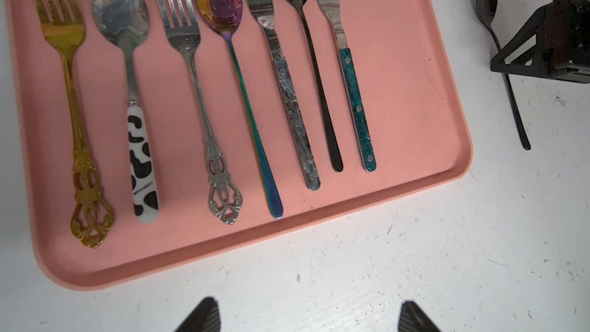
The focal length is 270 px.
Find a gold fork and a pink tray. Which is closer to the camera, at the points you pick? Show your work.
Gold fork: at (63, 28), depth ≈ 20.6 cm
Pink tray: at (420, 136), depth ≈ 29.4 cm
Depths: 20.6 < 29.4
Closer: gold fork
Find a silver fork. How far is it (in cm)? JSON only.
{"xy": [182, 33], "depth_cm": 23.3}
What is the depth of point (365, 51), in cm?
29.0
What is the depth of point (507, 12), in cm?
37.3
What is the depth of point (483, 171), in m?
0.32
